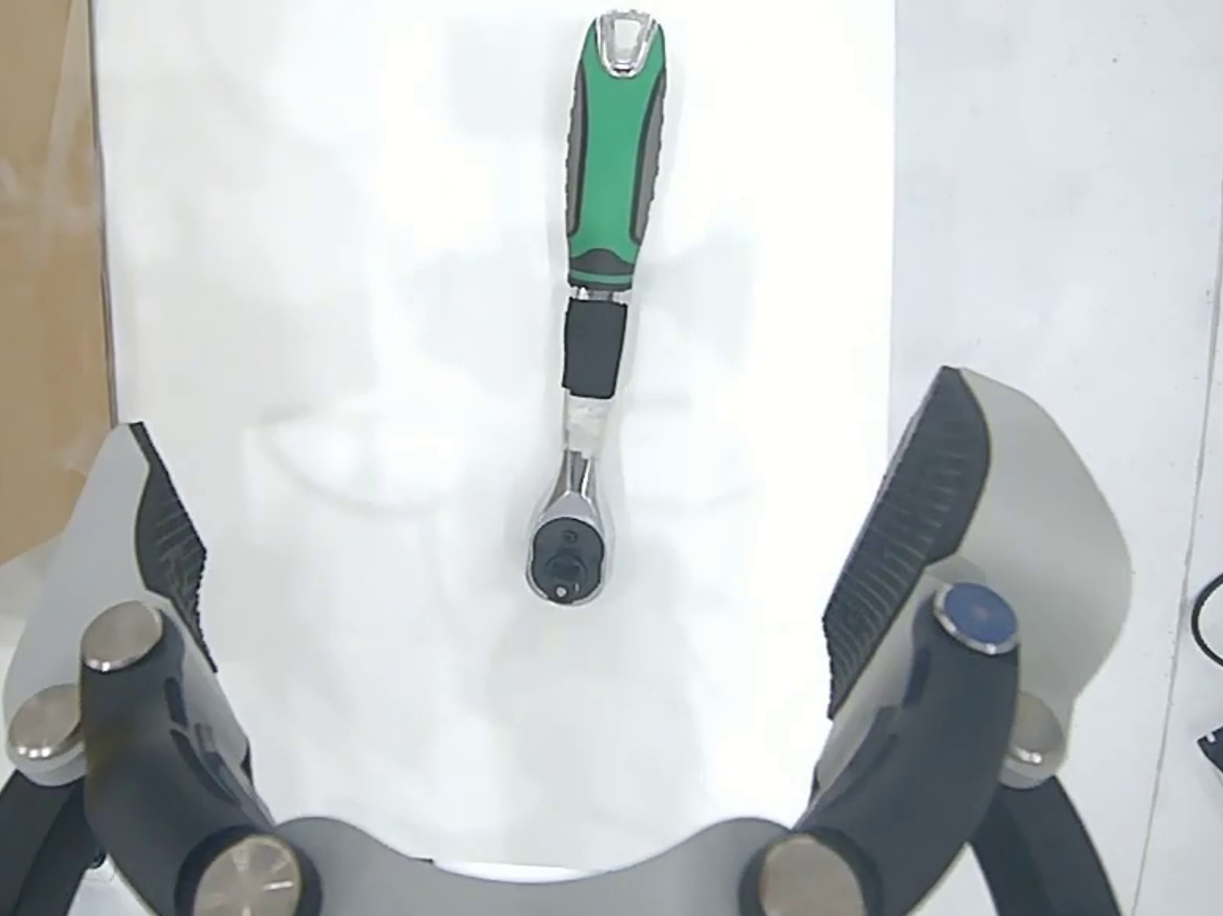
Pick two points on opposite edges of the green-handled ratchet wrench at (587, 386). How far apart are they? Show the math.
Physical span ≈ 19.8 cm
Edge pixels: (565, 604), (627, 12)
Span in the image = √((627 − 565)² + (604 − 12)²) = 595 px
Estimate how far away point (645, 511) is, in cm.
28.8
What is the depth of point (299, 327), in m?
0.29
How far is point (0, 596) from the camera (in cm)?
34.3
